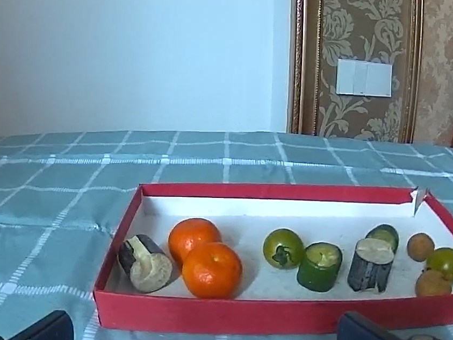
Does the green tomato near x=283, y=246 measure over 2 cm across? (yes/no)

yes

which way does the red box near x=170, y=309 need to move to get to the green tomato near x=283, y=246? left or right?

right

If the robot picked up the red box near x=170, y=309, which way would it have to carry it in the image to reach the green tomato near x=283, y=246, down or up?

up

